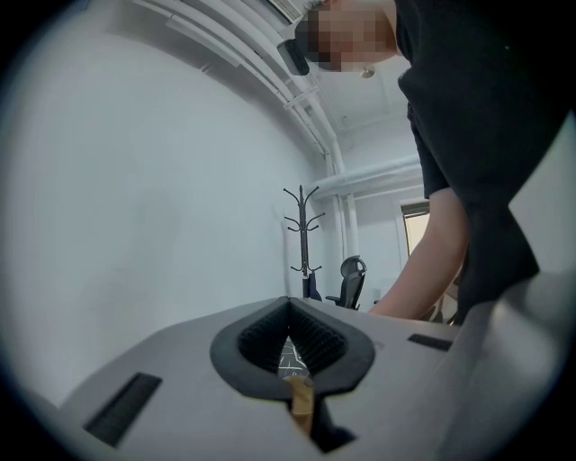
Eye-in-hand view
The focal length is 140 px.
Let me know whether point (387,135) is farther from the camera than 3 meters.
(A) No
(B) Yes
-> A
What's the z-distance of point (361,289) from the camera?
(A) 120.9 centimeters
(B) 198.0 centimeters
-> A
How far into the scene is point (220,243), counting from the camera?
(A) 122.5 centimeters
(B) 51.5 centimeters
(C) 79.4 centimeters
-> C
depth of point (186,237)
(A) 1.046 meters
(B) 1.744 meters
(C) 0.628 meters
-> C
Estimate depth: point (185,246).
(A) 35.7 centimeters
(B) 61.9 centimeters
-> B
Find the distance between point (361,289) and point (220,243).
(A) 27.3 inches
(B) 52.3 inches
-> B
